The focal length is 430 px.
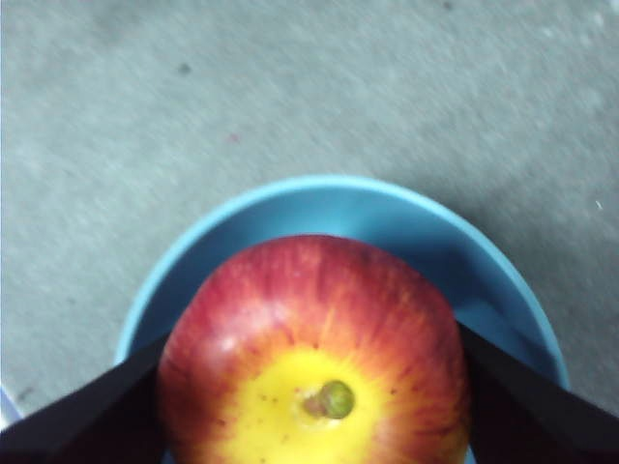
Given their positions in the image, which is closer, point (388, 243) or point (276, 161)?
point (388, 243)

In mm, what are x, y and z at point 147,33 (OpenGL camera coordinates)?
(-82, 95, -211)

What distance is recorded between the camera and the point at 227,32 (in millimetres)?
204

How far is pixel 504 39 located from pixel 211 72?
0.128 metres

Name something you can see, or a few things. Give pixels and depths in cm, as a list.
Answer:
- apple [314,359]: 8.5 cm

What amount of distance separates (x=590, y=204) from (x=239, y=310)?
0.143m

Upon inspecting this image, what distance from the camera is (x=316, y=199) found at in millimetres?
132

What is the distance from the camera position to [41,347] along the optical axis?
188 mm

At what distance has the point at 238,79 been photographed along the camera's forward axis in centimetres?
19.9

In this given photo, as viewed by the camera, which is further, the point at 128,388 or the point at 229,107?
the point at 229,107

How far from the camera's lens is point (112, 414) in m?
0.081

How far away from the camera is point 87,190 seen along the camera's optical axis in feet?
0.655

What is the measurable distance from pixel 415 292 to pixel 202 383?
48mm

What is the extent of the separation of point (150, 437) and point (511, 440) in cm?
7.5

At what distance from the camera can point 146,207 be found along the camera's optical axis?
193mm

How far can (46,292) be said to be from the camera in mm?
193

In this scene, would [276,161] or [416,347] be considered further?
[276,161]

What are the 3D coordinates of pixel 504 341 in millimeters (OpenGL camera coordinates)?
(55, -32, -128)
